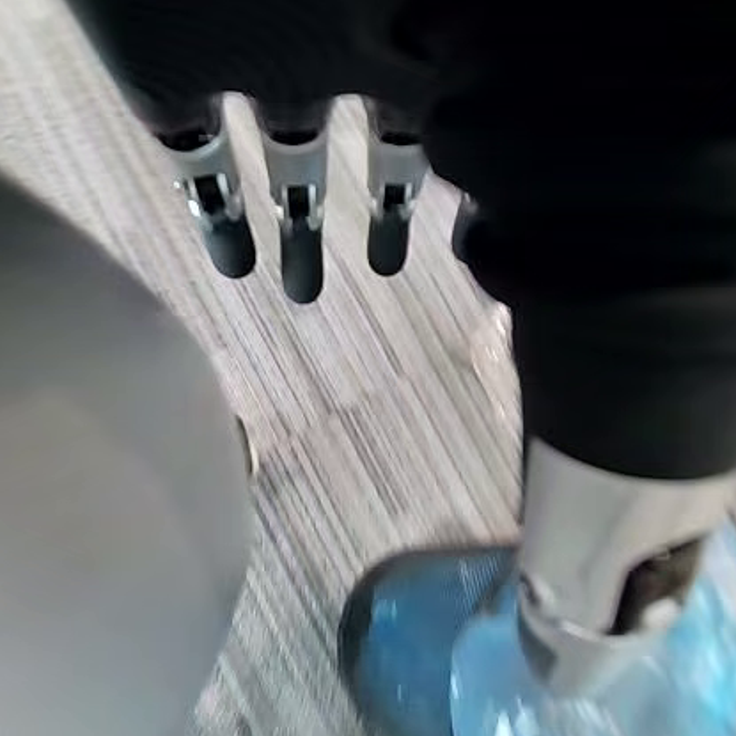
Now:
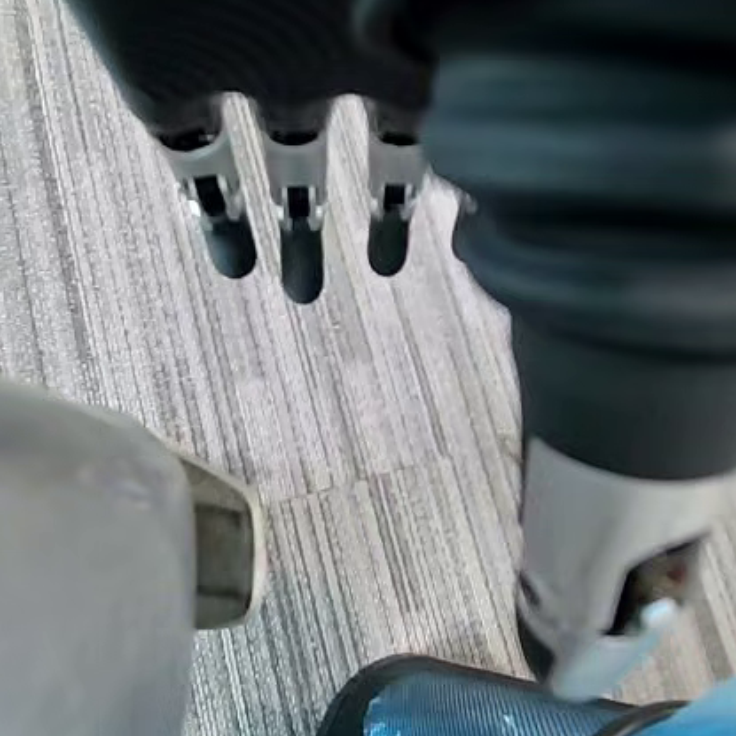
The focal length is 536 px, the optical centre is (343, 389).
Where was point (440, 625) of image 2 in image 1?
[426, 519]
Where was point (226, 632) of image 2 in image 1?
[245, 563]
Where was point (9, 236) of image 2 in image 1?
out of view
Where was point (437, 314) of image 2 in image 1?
hidden
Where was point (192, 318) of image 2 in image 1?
hidden
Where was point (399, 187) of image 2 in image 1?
on the gripper
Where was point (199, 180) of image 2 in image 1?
on the gripper
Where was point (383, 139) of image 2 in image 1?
on the gripper
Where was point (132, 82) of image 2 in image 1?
on the gripper
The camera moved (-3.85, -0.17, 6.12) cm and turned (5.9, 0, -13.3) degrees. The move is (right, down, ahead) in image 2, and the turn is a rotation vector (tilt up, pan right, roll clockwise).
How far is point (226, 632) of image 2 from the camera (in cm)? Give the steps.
Match in image 1: (245, 563)
Lens distortion: small
Without the rotation = (245, 563) rotated by (-5.9, 0, 13.3) degrees = (196, 597)
Shift in y = 597 - 632 = -35 px
Pixels from centre = 597 - 389 = 208 px
Depth = (focal length × move down - pixels from centre × move ahead) / shift = (536 × (-0.17) - 208 × 6.12) / (-35) = (-91.12 - 1272.96) / (-35) = -1364.08 / (-35) = 39.0 cm
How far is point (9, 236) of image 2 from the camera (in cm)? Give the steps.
Match in image 1: out of view, so can't triangulate
Depth by eye ≈ 40.2 cm
